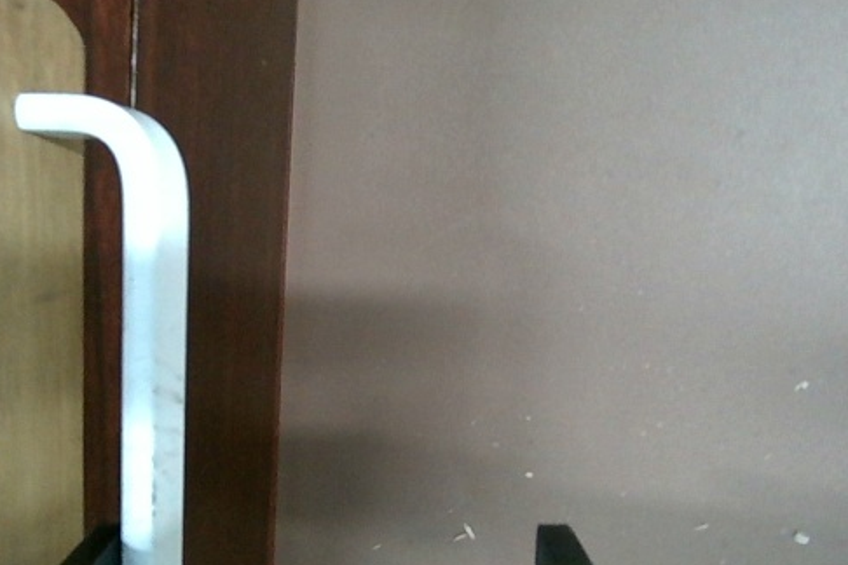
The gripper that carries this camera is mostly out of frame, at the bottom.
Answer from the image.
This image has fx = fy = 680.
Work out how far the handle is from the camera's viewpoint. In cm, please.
The depth is 12.9 cm.

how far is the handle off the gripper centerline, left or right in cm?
It comes to 3.4 cm left.

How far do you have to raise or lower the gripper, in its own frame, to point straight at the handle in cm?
Move 9.3 cm up.

